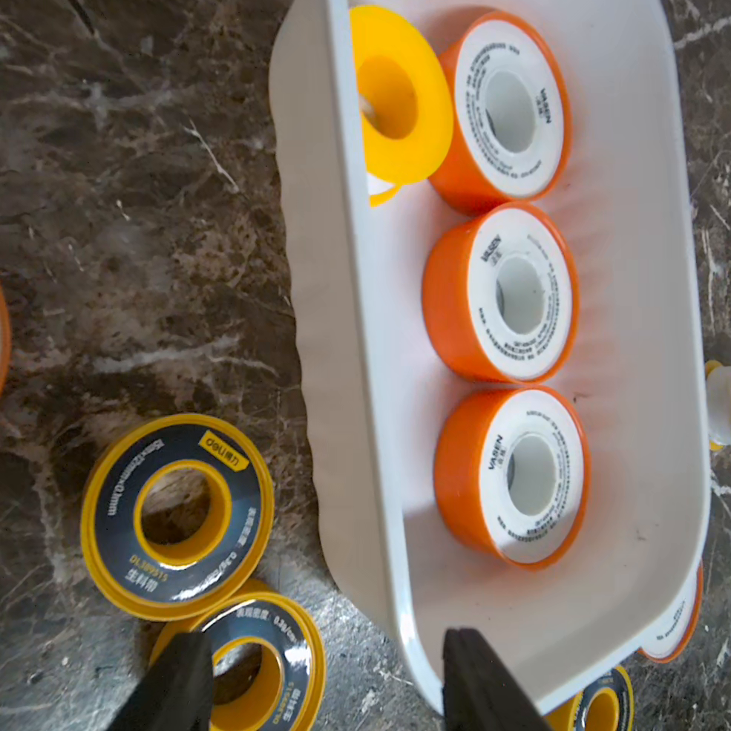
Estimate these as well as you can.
Operator here: in the gripper camera, should I jog up or down to aim at the dark-faced yellow spool at 260,689? -> Down
Is the white storage box at 643,158 positioned less than 0.09 m from the arm's fingertips? True or false? -> False
State the lateral offset of the dark-faced yellow spool at 260,689 with respect to the gripper tips. -> Left 0.021 m
The dark-faced yellow spool at 260,689 — how far ahead of the fingertips along the approach axis? -> Around 0.043 m
